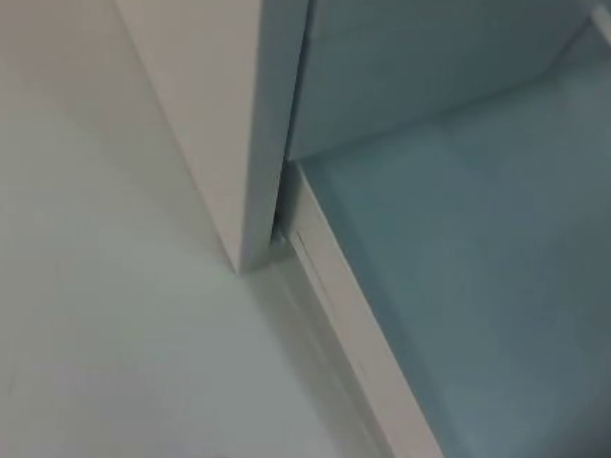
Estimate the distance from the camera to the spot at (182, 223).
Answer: 443 mm.
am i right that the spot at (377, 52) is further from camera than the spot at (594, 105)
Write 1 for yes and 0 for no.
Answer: 0
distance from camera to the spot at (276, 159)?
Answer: 325 mm.
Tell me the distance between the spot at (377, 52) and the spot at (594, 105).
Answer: 236 mm.
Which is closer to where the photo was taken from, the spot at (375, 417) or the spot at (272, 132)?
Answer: The spot at (272, 132).
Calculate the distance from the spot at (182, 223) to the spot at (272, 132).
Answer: 151 mm.
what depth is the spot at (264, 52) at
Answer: 255 mm.
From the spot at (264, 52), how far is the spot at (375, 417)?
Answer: 211 mm.
